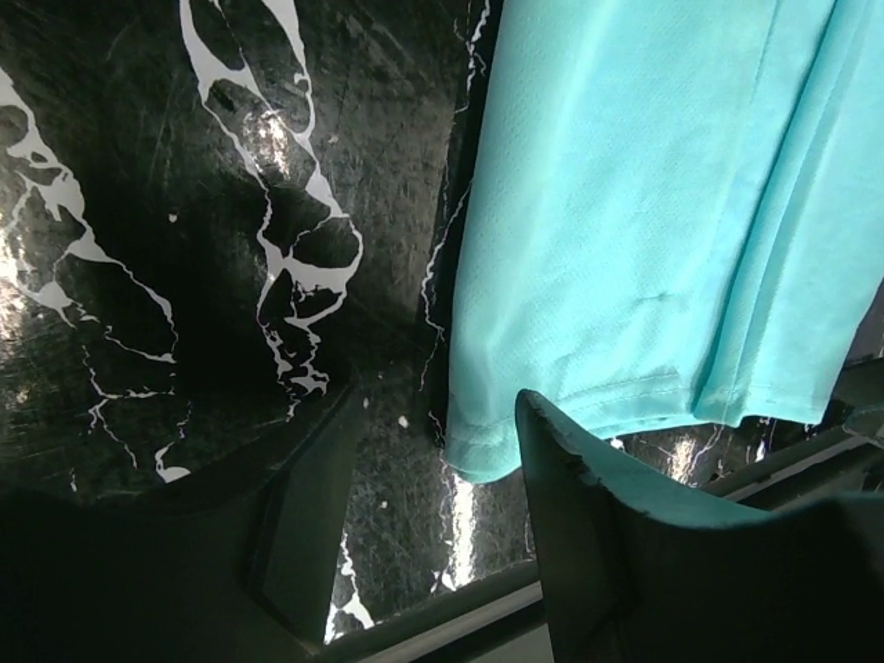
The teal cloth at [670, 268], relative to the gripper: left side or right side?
right

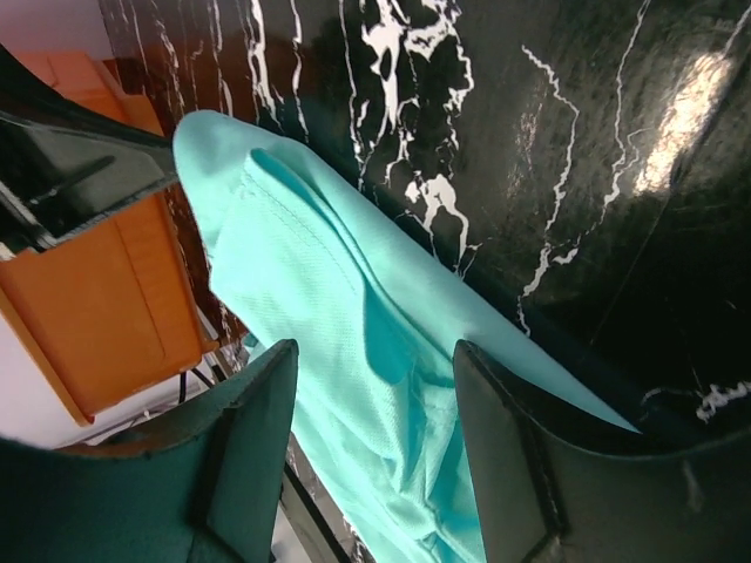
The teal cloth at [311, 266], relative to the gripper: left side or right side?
left

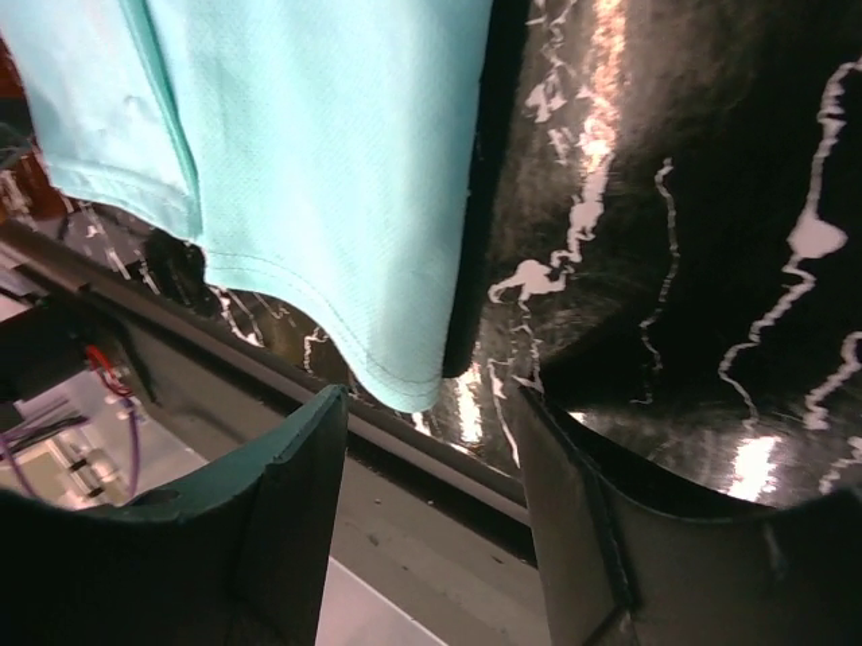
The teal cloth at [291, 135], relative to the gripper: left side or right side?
left

